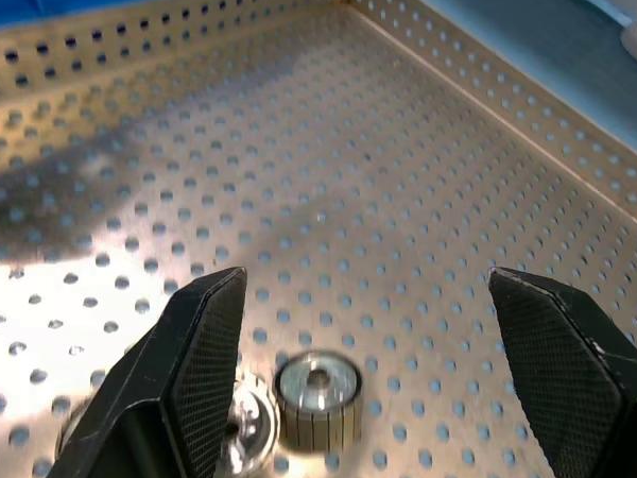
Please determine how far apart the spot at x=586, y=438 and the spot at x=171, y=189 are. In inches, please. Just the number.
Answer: 8.0
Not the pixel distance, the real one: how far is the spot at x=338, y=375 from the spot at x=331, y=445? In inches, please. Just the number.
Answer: 1.0
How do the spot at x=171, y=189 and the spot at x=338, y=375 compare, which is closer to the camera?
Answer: spot at x=338, y=375
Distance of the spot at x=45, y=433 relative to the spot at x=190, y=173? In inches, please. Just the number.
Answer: 5.4
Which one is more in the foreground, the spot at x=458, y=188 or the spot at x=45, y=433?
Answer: spot at x=45, y=433
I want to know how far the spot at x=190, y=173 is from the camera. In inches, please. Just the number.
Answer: 9.0
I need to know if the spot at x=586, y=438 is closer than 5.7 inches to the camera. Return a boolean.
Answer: True
